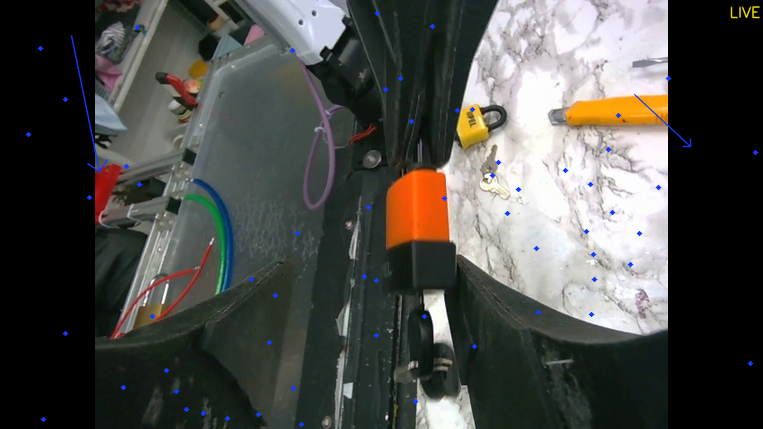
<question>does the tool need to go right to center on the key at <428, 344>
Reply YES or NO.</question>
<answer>YES</answer>
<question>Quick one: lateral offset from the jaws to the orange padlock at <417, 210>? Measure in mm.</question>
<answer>17 millimeters right</answer>
